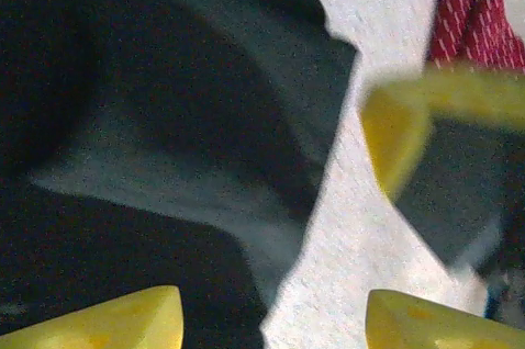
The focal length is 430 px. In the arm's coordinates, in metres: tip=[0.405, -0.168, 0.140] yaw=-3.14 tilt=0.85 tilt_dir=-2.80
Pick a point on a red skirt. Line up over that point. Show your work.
Red skirt: at (475, 23)
Spot straight below the gripper: (52, 190)
Gap right in the image ≈ 0.368 m
Gap up in the image ≈ 0.086 m
Image right, in the arm's axes = (cos(yaw), sin(yaw)) = (cos(-3.14), sin(-3.14)) = (-1.000, -0.002)
Image up, in the arm's axes = (-sin(yaw), cos(yaw)) = (0.002, -1.000)
Move = gap right × image right + gap up × image up = 0.368 × (-1.000, -0.002) + 0.086 × (0.002, -1.000) = (-0.368, -0.087) m
Target = tip + move = (0.405, -0.168) + (-0.368, -0.087) = (0.037, -0.255) m
Length of the move = √((-0.368)² + (-0.087)²) = 0.378 m
Lined up already (within 0.02 m)? 0.378 ≥ 0.02, so no
